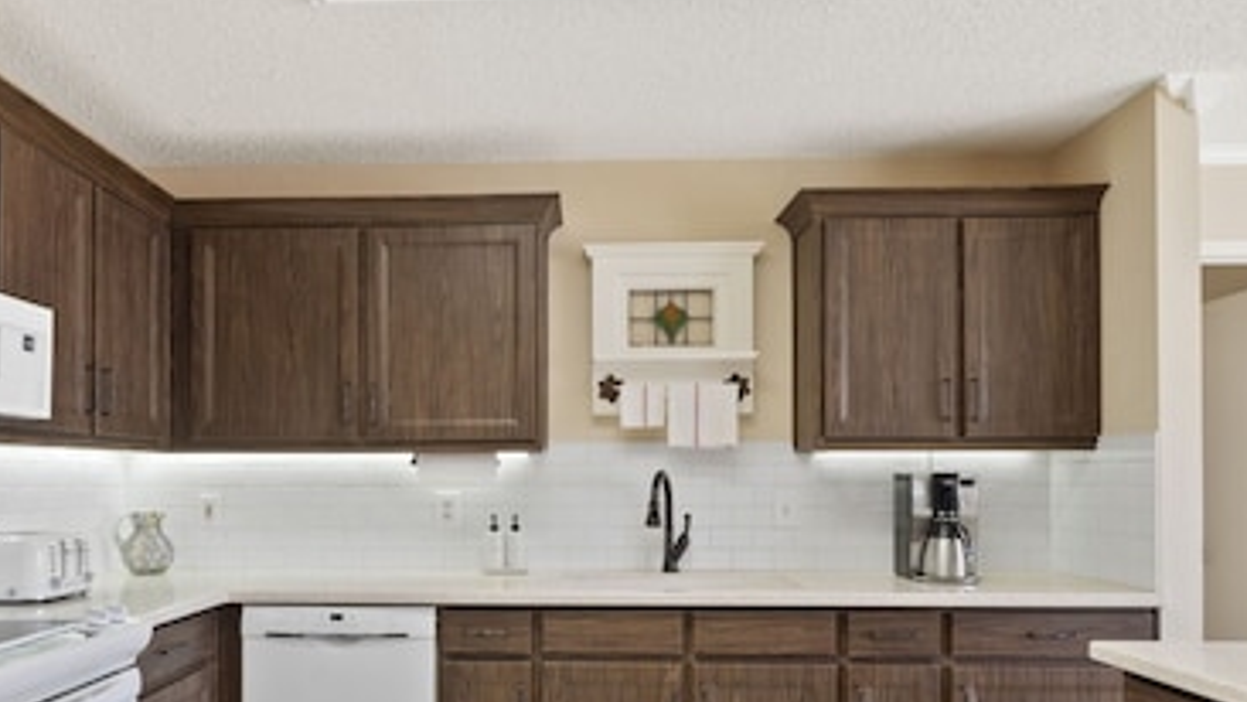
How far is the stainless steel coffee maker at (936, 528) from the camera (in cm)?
343.9
